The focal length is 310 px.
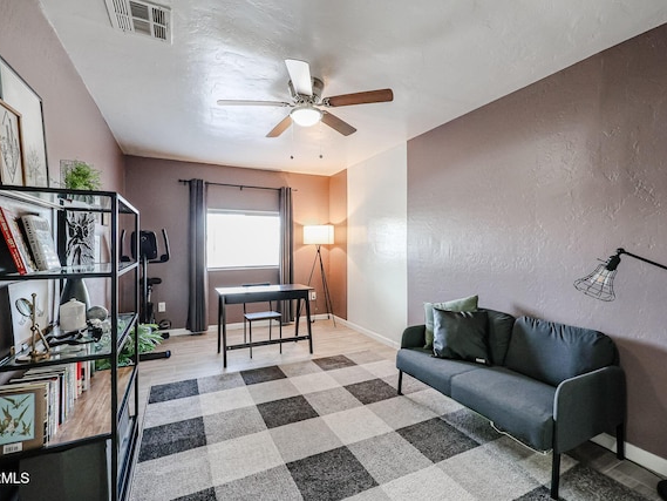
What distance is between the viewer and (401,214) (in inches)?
159

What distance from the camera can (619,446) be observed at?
6.67 feet

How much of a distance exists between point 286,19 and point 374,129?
190cm

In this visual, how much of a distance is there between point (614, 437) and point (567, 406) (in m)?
0.76

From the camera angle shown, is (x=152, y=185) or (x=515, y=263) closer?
(x=515, y=263)

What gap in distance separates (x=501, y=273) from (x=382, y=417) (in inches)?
62.4

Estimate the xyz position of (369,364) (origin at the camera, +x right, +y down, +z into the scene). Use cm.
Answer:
(39, 126, 349)

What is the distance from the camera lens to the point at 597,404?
1.87 m

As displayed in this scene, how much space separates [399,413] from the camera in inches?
97.5

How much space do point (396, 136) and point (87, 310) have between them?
344 centimetres

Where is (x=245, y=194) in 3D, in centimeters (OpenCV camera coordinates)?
(-144, -91, 500)

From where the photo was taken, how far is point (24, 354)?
50.3 inches

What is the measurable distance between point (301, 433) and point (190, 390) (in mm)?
1238

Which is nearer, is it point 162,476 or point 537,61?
point 162,476

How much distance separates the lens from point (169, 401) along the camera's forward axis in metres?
2.56

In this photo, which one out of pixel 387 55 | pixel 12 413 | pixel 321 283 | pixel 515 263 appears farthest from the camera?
pixel 321 283

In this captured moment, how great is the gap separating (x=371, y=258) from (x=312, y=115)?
2.60m

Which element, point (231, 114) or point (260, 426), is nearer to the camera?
point (260, 426)

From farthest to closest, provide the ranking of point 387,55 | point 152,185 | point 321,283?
point 321,283
point 152,185
point 387,55

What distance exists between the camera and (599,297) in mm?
2178

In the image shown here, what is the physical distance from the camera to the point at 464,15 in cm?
182

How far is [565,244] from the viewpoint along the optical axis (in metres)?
2.37

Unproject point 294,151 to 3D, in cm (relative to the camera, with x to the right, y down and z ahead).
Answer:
(-54, -135, 426)
